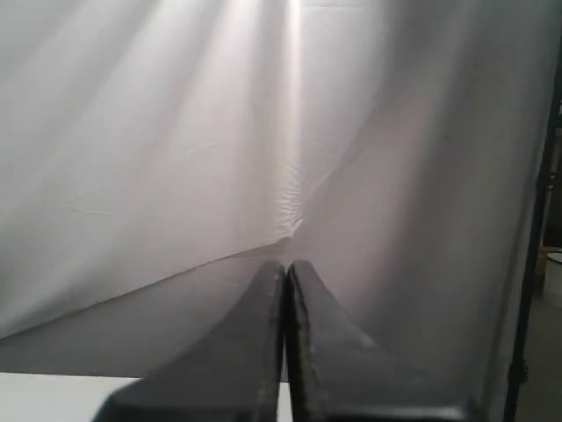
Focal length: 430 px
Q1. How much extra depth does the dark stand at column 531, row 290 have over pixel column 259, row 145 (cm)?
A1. 16.4 cm

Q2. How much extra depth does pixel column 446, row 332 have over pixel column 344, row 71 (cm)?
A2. 22.7 cm

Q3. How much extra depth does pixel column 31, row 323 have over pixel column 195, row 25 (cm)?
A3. 16.8 cm

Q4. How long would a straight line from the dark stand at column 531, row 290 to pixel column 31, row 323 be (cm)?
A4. 110.8 cm

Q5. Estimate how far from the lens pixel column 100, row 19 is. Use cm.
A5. 73.3 cm

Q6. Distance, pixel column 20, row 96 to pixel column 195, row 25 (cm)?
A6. 33.2 cm

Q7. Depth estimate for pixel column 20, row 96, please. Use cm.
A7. 76.8 cm

